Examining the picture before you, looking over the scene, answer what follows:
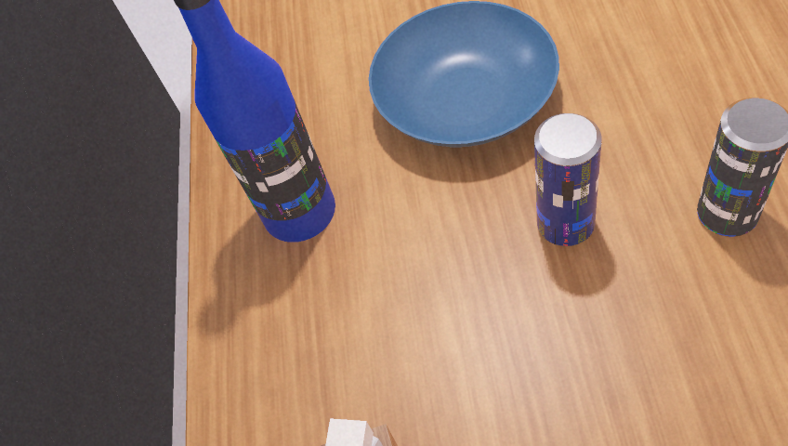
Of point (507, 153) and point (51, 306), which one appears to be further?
point (51, 306)

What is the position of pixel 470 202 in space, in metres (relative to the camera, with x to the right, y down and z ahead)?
(0.075, -0.020, 0.784)

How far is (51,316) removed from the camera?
1.047 m

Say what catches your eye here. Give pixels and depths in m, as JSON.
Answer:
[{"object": "can", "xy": [567, 177], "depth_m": 0.645}]

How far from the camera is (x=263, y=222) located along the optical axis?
2.580 feet

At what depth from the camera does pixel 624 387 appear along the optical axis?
0.661 meters

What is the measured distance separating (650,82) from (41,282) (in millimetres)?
783

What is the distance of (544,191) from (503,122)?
0.531 feet

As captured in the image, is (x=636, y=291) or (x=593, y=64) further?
(x=593, y=64)

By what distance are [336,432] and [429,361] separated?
0.167 meters

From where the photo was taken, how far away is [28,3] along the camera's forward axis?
1158mm

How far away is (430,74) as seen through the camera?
87.5cm

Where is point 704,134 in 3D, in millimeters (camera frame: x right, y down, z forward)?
(302, -86, 781)

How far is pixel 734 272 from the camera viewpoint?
699 mm

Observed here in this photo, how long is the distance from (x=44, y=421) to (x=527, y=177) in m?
0.656

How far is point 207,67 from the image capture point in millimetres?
615

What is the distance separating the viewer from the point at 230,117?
25.04 inches
